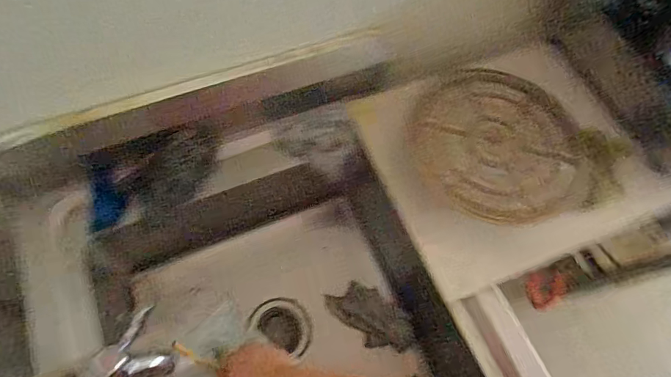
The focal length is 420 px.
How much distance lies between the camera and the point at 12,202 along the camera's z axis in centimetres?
52.7

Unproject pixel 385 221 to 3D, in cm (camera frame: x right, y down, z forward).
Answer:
(9.4, 6.4, 80.8)

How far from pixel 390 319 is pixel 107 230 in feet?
1.656

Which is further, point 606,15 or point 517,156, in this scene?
point 606,15

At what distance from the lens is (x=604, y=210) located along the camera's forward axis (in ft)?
4.070

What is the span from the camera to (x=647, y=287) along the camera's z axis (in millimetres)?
1371

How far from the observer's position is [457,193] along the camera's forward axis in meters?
0.566

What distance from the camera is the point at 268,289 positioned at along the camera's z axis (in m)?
0.779

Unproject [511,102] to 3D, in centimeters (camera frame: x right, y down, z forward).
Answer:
(26.0, -12.9, 63.7)

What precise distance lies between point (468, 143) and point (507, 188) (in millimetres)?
81

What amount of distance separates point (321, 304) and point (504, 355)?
0.340m

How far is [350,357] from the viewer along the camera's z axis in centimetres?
79.2

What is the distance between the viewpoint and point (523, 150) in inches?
23.49

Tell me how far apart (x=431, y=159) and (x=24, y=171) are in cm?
55.4

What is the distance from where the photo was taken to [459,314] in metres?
0.592

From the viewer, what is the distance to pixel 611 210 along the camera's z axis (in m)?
1.234

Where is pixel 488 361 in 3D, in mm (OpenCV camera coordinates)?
(202, 231, 578)

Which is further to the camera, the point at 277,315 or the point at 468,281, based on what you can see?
the point at 277,315

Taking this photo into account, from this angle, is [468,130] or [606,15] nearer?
[468,130]

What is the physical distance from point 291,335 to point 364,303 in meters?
0.148

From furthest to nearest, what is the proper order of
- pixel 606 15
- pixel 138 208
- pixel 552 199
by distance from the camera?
pixel 606 15 → pixel 138 208 → pixel 552 199

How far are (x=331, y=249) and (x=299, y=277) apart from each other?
8.1 cm

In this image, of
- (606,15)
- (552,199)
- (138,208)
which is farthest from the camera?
(606,15)
